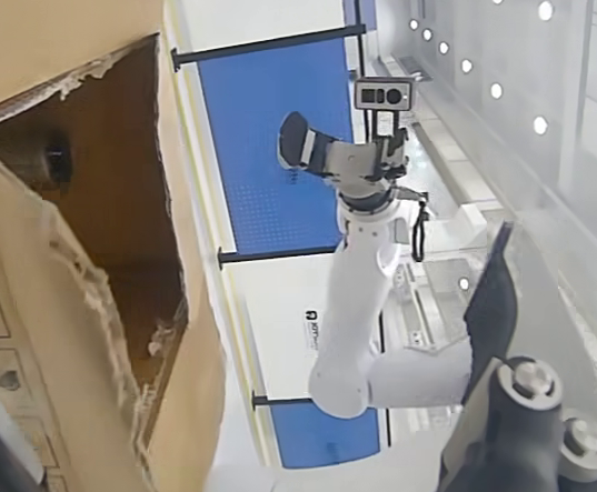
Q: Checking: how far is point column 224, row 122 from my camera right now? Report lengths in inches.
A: Approximately 131.2 inches
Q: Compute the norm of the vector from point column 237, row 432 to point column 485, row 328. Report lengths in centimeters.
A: Approximately 410.5 centimeters
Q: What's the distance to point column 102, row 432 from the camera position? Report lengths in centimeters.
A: Approximately 22.5 centimeters
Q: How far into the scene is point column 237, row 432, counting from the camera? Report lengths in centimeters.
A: Approximately 396.1 centimeters
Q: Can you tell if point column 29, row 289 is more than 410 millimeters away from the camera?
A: No
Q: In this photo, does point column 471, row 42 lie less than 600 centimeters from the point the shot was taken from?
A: No
